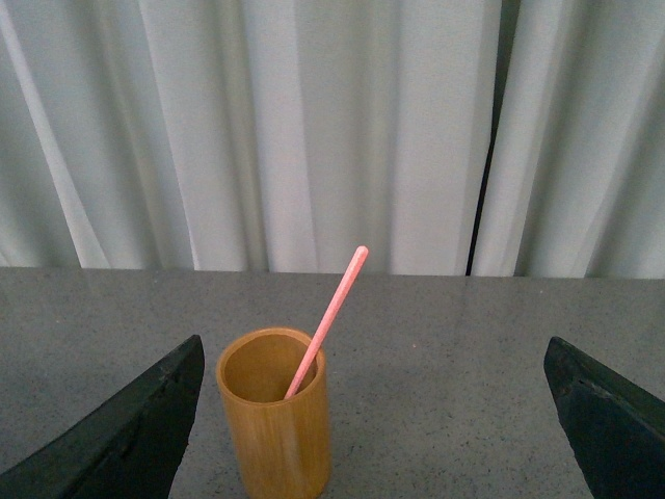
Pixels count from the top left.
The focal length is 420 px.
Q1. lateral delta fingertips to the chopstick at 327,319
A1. left by 0.012 m

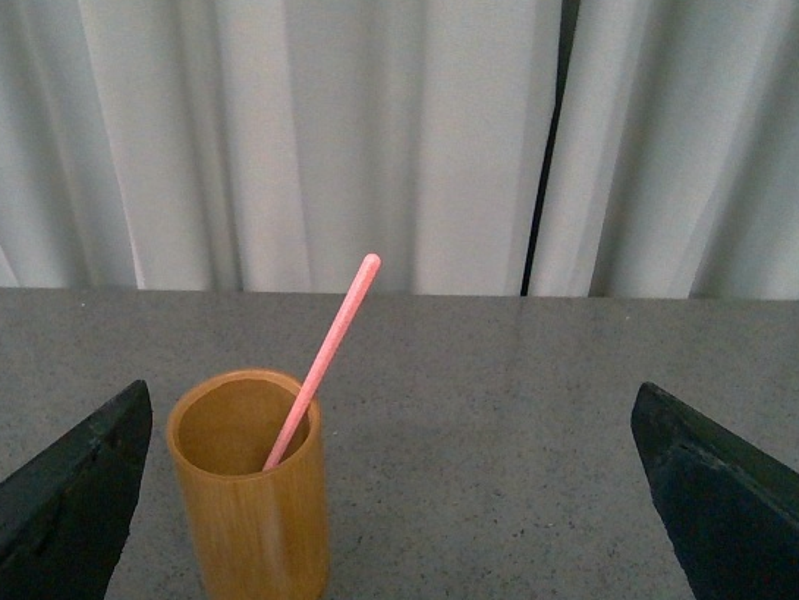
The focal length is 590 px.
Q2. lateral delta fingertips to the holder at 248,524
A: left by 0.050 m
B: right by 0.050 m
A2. A: left by 0.050 m

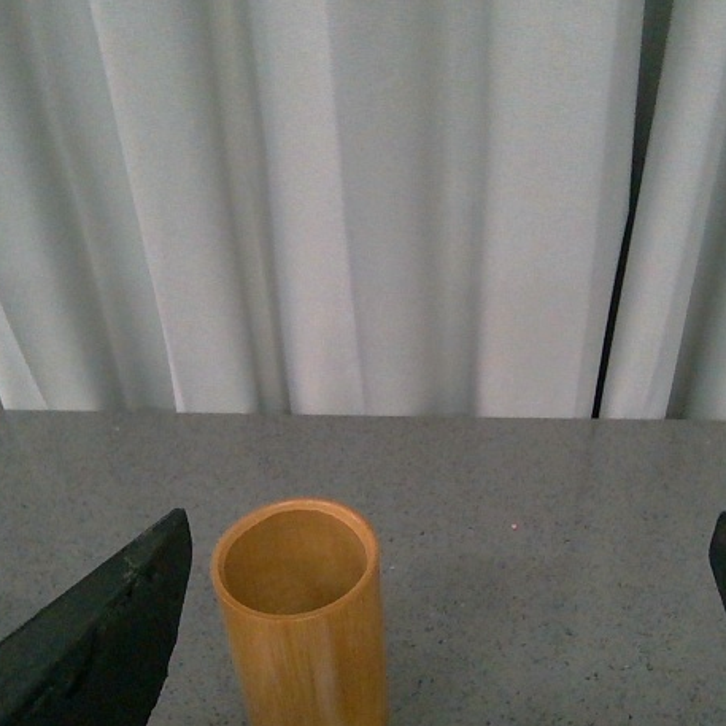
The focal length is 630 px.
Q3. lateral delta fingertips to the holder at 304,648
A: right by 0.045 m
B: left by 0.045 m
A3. B: left by 0.045 m

